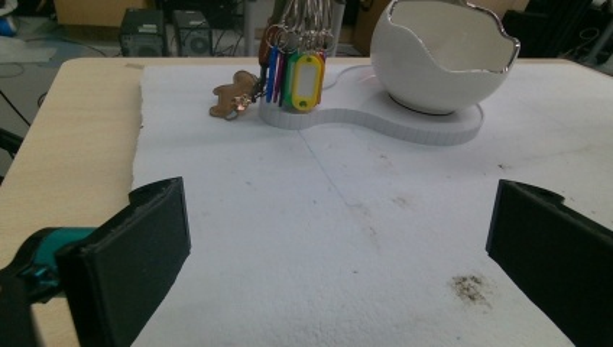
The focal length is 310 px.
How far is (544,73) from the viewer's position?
550mm

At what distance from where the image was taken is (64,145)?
260 millimetres

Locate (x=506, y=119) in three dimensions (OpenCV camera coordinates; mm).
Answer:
(240, -65, 374)

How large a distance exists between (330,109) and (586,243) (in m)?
0.25

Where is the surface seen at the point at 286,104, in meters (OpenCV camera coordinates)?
(-0.018, -0.062, 0.283)

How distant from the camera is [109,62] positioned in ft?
1.30

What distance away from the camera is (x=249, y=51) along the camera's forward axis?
177.1 centimetres

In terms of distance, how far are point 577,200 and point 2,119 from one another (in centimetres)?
184.0

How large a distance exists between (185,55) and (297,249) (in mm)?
1591

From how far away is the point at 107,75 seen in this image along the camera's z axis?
1.204 ft

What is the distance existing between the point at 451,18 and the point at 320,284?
1.043 ft

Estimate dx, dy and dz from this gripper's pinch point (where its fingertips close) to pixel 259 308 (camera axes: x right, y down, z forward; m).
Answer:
(-0.033, 0.060, 0.043)

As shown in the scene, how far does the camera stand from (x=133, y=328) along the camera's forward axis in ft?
0.20

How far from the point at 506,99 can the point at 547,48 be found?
2395 mm

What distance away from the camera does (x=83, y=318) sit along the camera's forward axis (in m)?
0.05

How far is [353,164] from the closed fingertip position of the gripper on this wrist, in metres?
0.15

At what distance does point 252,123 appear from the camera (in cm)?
29.0

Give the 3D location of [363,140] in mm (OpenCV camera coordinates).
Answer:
(53, -30, 292)

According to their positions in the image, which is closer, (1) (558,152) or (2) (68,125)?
(2) (68,125)

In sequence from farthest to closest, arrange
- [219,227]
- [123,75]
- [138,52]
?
[138,52] > [123,75] > [219,227]

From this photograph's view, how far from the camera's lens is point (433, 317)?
0.17m

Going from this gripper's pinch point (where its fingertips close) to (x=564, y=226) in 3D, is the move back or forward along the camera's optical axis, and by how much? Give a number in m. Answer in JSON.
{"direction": "back", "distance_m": 0.045}

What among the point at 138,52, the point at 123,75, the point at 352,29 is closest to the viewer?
the point at 123,75

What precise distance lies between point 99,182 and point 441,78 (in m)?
0.29

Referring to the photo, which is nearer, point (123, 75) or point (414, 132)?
point (414, 132)

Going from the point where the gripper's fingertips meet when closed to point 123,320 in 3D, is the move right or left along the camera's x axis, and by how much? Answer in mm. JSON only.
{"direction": "left", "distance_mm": 44}

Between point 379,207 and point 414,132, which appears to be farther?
point 414,132
